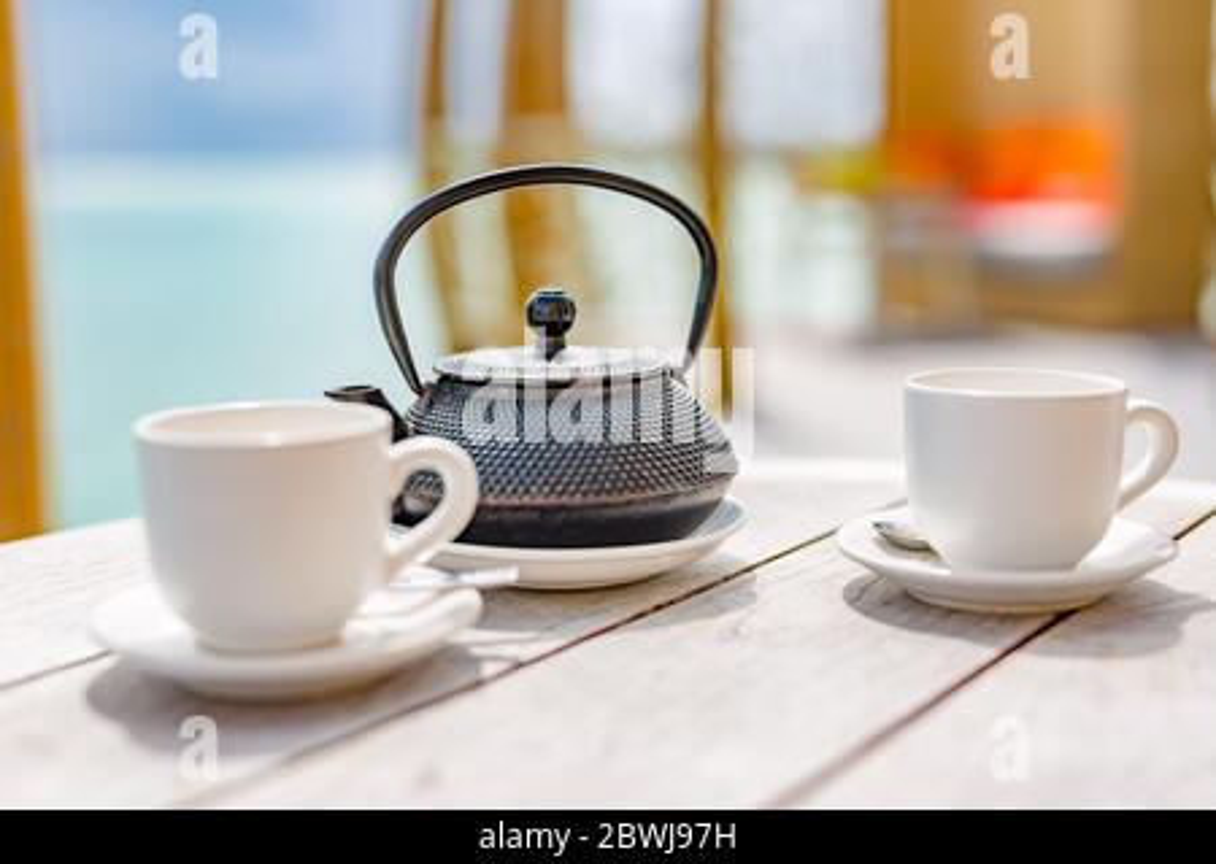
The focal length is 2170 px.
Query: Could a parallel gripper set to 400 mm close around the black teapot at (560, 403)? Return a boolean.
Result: true
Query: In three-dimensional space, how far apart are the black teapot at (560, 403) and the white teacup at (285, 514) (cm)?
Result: about 17.7 cm
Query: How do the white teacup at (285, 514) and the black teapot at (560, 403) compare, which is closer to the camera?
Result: the white teacup
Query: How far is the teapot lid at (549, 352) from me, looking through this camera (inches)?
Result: about 36.7 in
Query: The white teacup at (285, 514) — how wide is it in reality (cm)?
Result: about 11.6 cm
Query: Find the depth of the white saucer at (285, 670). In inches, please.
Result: about 29.5 in
